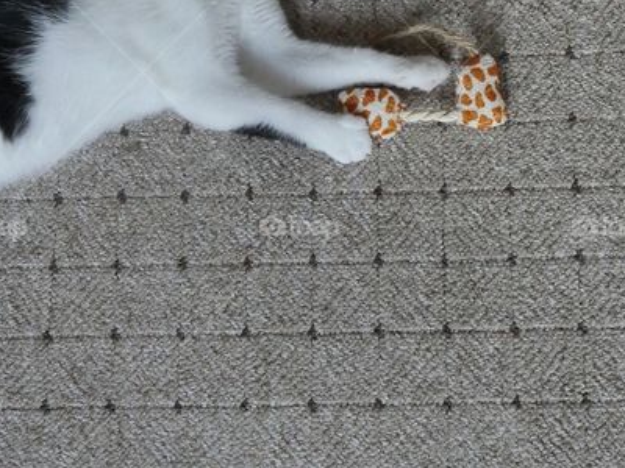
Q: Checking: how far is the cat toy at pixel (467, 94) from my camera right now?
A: 106.4 cm
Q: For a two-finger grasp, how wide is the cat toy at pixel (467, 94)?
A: 6.7 cm
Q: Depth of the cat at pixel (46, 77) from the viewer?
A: 103.9 cm
